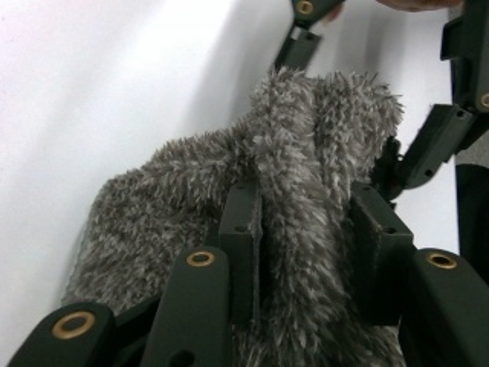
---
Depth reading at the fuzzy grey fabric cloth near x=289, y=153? 86 mm
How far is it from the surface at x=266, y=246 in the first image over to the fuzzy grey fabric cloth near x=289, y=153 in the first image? 25 mm
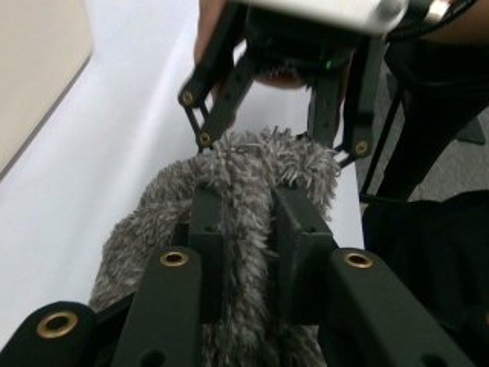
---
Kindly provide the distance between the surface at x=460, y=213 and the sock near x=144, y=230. 385 mm
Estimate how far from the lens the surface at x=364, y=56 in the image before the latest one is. 230 mm
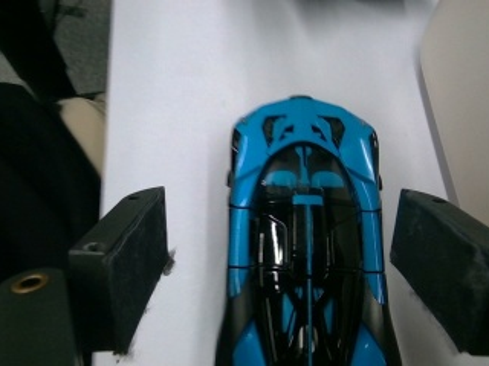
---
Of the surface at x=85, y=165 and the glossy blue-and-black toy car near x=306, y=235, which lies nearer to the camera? the glossy blue-and-black toy car near x=306, y=235
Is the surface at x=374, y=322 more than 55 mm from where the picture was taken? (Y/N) Y
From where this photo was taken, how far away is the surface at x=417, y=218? 88 mm
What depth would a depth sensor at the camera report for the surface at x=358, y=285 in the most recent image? 124 mm
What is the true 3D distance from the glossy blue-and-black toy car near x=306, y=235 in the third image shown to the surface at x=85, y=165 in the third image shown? 210 mm
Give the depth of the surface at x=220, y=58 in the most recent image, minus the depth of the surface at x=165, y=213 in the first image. 91 mm
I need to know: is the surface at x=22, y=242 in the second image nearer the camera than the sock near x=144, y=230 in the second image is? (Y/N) N
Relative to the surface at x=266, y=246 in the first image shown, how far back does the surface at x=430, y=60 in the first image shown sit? 160 mm
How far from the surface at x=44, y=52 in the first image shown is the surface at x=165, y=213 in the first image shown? 133 mm
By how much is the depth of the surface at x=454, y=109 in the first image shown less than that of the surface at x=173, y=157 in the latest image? 48 mm
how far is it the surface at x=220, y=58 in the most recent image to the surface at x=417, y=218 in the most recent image 152 mm
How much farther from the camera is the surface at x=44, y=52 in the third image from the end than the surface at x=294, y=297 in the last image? 60 mm
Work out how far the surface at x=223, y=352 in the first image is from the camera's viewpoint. 48 mm
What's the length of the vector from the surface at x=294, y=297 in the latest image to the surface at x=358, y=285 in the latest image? 25 mm
